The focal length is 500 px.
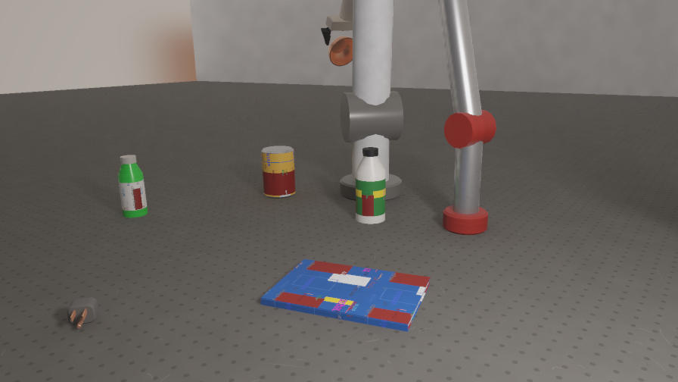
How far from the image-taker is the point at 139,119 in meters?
2.59

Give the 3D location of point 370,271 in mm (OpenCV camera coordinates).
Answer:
(46, 118, 732)

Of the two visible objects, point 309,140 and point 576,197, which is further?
point 309,140

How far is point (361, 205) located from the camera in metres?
0.96

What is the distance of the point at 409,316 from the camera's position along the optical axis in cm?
60.7

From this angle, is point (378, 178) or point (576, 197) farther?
point (576, 197)

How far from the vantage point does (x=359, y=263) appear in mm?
785

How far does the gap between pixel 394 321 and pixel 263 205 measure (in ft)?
1.85

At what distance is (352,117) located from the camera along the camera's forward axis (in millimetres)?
1059

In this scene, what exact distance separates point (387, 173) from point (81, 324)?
27.90 inches

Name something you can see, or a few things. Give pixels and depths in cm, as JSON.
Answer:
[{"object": "bowl", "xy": [341, 51], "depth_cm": 142.2}, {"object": "bottle", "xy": [132, 188], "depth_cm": 101.0}, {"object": "book", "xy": [350, 293], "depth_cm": 66.7}]

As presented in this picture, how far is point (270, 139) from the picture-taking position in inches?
75.35

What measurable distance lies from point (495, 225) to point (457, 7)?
39.9cm

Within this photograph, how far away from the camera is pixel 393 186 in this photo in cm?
111.0

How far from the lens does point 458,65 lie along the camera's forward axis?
0.85 meters

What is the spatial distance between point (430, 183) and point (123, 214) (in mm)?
709

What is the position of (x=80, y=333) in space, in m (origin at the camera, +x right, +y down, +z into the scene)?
(-0.312, 0.171, 0.601)
